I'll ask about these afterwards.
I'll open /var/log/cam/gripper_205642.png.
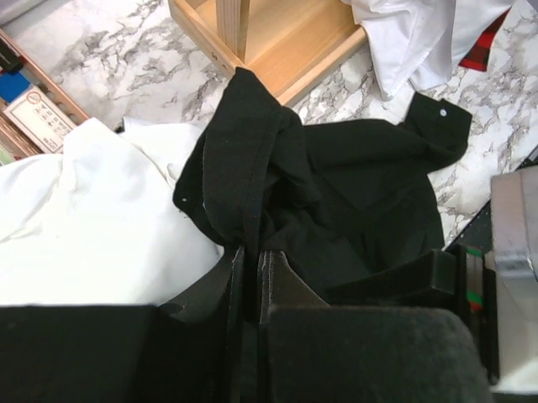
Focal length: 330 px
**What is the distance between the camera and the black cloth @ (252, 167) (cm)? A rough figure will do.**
15 cm

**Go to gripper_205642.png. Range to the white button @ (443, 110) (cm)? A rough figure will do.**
59 cm

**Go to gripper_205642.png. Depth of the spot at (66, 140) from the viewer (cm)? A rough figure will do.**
30 cm

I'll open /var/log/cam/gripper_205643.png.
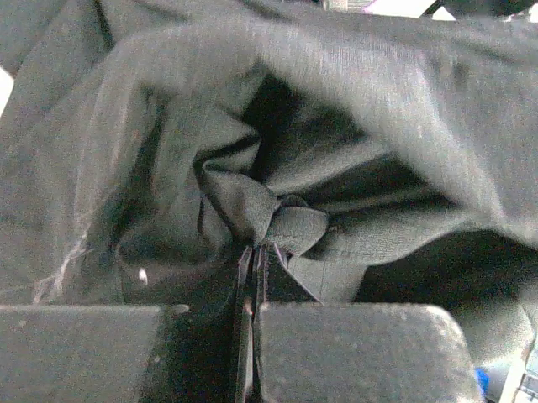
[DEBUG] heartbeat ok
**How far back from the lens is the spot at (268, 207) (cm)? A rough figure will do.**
13 cm

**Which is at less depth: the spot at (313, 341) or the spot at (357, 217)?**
the spot at (313, 341)

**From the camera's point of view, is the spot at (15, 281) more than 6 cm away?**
yep

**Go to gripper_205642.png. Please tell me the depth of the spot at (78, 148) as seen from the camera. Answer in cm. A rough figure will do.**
30 cm

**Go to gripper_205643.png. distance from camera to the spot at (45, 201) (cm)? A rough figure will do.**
12 cm

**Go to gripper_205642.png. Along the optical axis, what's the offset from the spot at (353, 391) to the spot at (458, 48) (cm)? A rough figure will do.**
50 cm

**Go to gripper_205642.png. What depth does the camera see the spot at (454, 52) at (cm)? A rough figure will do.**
53 cm

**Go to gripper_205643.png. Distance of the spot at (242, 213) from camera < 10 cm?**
nope

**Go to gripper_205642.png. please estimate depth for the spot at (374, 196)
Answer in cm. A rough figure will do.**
53 cm

